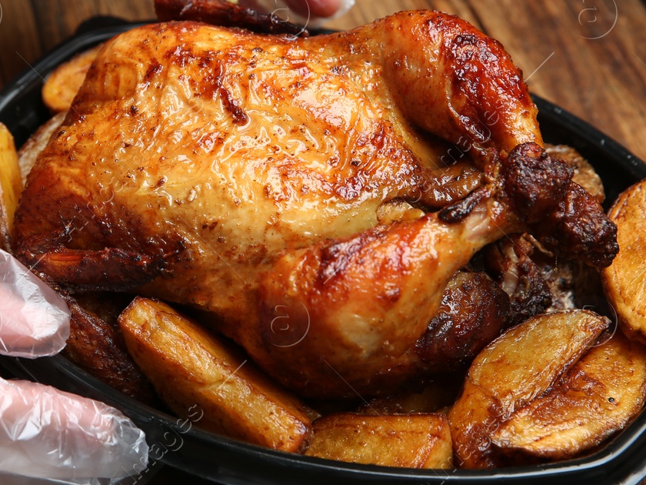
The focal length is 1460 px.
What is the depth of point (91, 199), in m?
0.478
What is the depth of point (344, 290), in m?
0.440
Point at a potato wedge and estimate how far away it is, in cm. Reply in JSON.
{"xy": [211, 378], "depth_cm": 45.8}
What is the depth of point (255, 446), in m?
0.443
